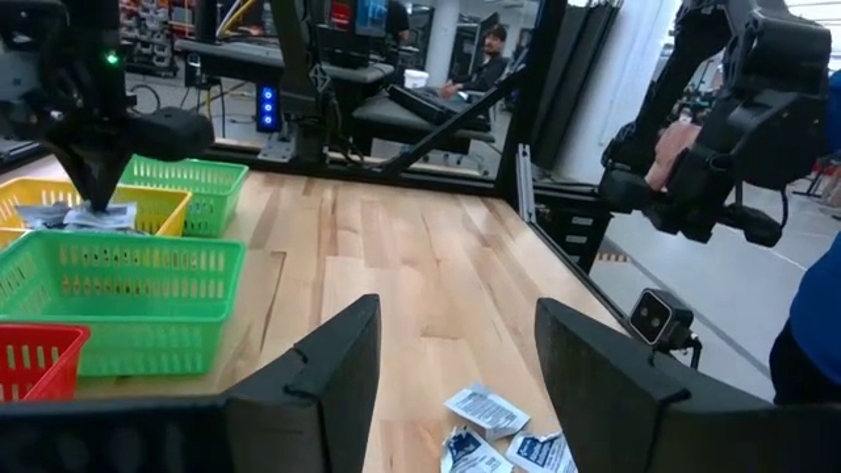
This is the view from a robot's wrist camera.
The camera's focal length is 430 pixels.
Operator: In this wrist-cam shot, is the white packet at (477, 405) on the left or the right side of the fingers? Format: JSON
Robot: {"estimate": "right"}
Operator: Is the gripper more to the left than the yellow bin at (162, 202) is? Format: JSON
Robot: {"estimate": false}
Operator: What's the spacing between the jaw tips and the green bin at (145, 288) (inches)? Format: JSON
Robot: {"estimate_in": 13.6}
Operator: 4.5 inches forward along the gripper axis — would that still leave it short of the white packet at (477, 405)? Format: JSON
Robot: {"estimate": true}
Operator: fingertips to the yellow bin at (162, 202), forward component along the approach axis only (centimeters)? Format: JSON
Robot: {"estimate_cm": 32.6}
